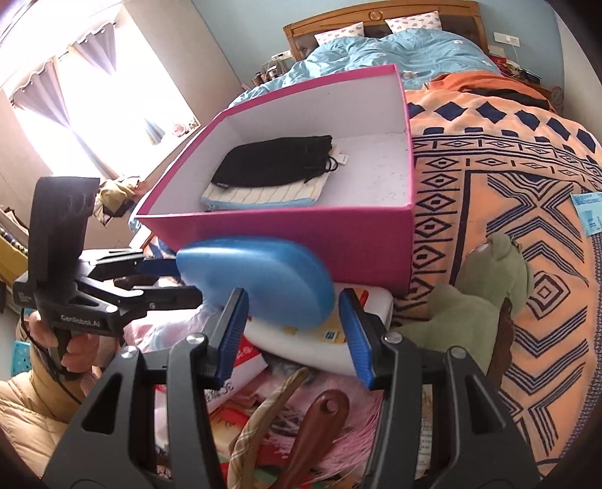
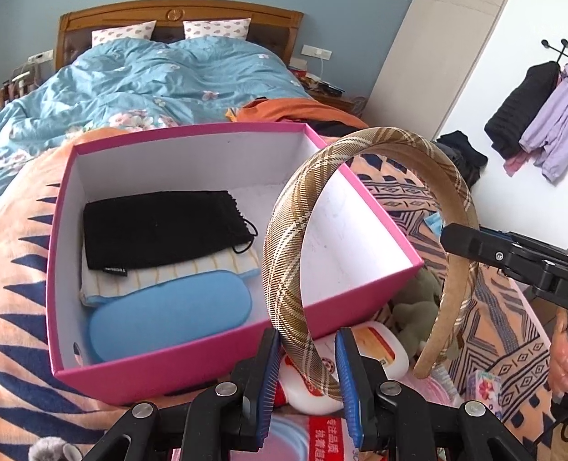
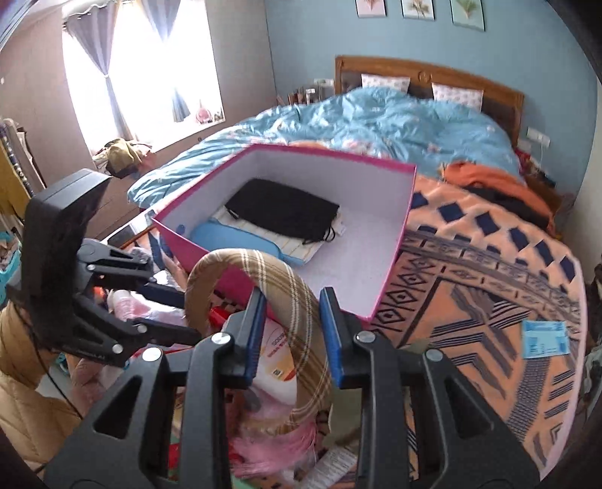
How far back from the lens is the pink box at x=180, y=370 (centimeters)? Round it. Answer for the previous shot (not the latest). 16 centimetres
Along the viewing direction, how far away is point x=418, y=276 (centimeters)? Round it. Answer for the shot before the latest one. 28 centimetres
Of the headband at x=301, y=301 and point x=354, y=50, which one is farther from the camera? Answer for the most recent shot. point x=354, y=50
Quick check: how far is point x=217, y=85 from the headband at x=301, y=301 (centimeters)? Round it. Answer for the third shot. 259 centimetres
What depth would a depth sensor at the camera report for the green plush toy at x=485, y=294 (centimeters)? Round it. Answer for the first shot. 9 centimetres
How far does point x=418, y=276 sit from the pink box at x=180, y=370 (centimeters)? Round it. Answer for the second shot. 26 centimetres
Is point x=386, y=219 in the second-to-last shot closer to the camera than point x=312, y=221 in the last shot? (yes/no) yes
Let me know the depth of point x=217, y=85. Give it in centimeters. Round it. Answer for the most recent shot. 198 centimetres
